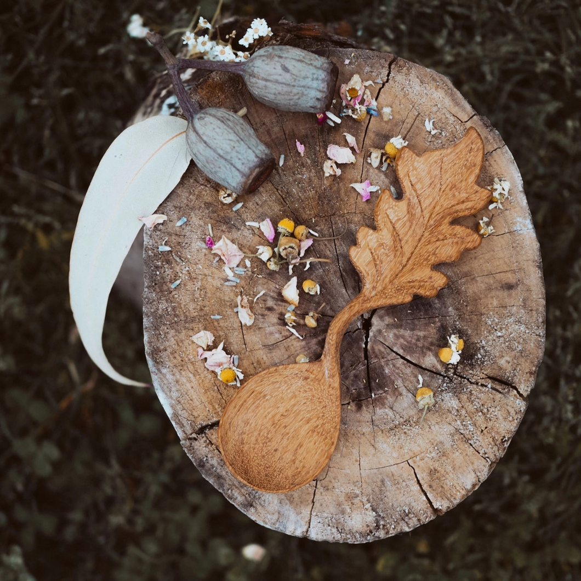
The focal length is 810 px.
What's the range from the camera to the spot at pixel (194, 326) (centimetres)?
34.2 cm
the depth at the wooden spoon (centimetres)?
33.6 cm
Distance between the eucalyptus gum nut seen at (291, 79) and the wooden spoon seen at (389, 276) please
I need it in centimetres.
9.0 cm
Tell me how far into the scene the eucalyptus gum nut seen at (291, 79) sits, measured from the camera. I need it in centimetres.
32.6 cm
Give me the range from the camera to the pale eucalyptus leaf. I need it in centimetres.
34.1 cm
What depth does the camera see the tree stump slice at (centimetres)?
35.4 cm
Work out how far the white flower cluster seen at (211, 45) is from the camera's viewpoint. I need it in centimetres.
34.7 cm
distance from camera to the spot at pixel (82, 262) (centimetres)?
34.4 cm
